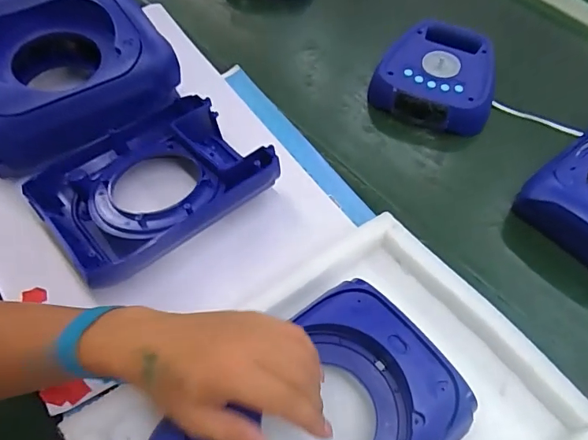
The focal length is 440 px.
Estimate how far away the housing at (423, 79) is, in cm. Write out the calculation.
Endpoints: (376, 66), (492, 102)
Actual size ≈ 17.0 cm
Size in pixels = √((492 - 376)² + (102 - 66)²) = 121 px
Depth = focal length · actual size / size in pixels = 440 · 17.0 / 121 = 61.8 cm
